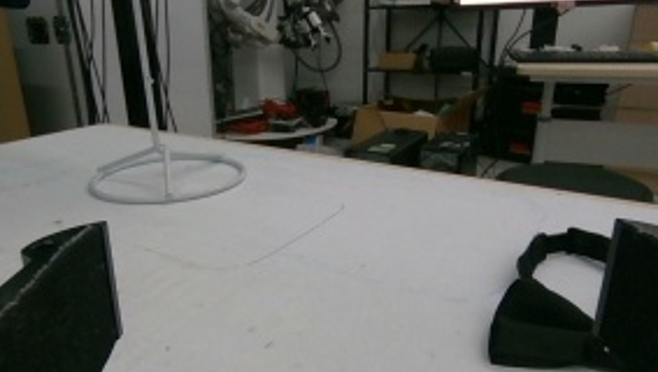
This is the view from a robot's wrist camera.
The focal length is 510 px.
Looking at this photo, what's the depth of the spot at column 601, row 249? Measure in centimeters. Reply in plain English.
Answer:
Along the camera's viewing axis, the spot at column 601, row 249 is 28.6 cm out.
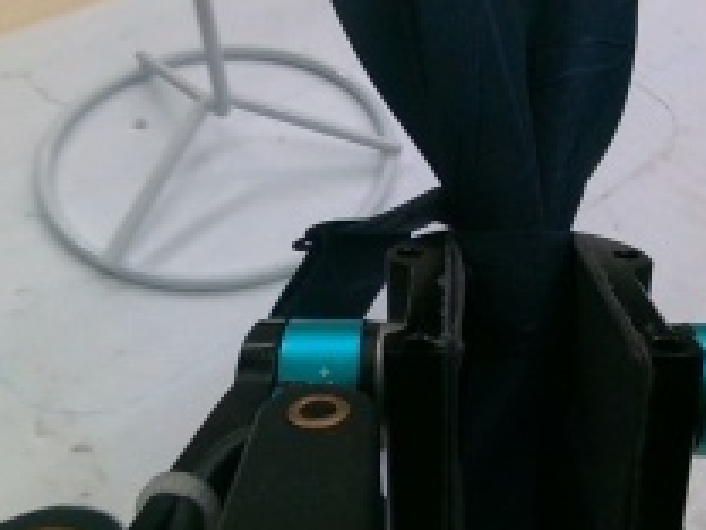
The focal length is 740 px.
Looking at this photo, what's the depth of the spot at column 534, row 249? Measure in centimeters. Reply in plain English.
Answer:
Along the camera's viewing axis, the spot at column 534, row 249 is 8.4 cm out.
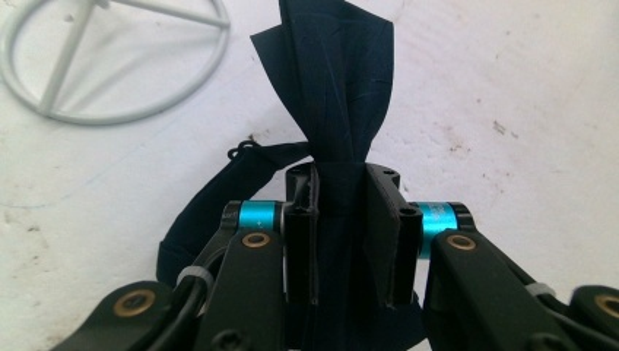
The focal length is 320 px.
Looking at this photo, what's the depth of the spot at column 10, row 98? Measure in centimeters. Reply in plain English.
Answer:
Along the camera's viewing axis, the spot at column 10, row 98 is 18.3 cm out.
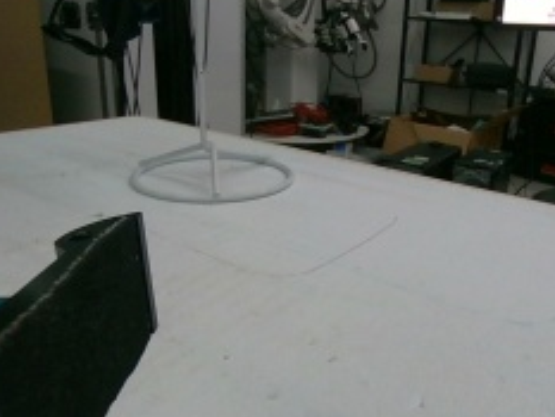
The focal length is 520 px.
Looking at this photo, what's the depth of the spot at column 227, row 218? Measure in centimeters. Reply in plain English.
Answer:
Along the camera's viewing axis, the spot at column 227, row 218 is 37.5 cm out.
